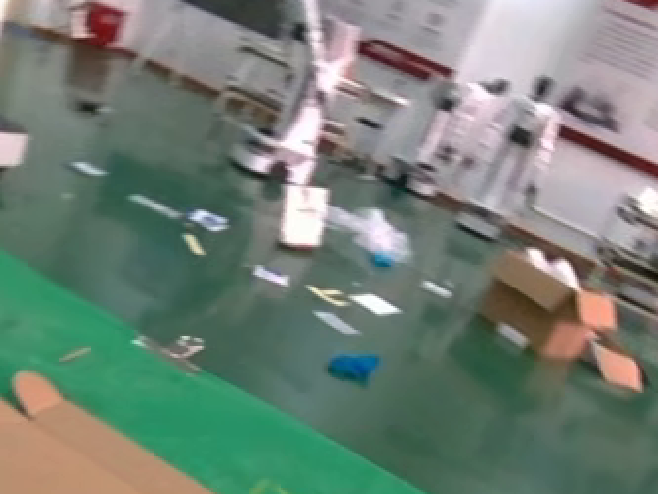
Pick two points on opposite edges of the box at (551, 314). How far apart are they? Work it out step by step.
Real size ≈ 59.4 cm
Endpoints: (493, 285), (592, 335)
Size in pixels = sqrt((592 - 493)^2 + (335 - 285)^2) = 111 px
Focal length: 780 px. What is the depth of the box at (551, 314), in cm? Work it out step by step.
Depth = focal length * real size / size in pixels = 780 * 59.4 / 111 = 417.4 cm
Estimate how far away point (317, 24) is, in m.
5.082
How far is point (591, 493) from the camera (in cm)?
290.6
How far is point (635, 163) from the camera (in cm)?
555.5
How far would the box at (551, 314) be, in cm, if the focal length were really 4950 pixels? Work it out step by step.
Depth = focal length * real size / size in pixels = 4950 * 59.4 / 111 = 2648.9 cm
